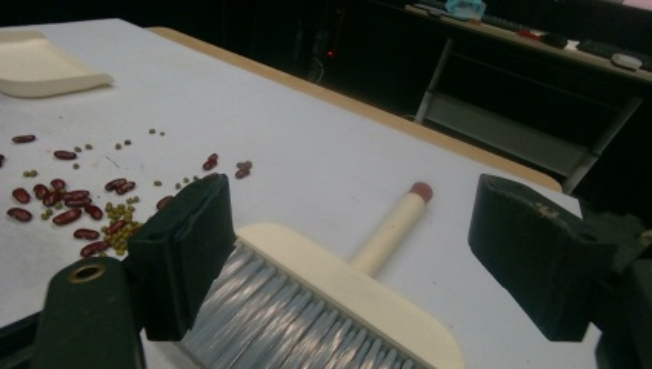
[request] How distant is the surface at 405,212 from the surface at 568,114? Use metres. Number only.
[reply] 1.51
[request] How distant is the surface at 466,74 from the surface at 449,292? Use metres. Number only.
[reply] 1.52
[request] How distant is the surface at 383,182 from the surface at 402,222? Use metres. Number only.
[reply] 0.07
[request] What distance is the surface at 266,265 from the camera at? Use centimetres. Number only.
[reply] 22
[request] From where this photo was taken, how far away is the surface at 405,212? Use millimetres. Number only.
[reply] 300
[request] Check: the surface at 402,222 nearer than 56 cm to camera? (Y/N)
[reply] Y
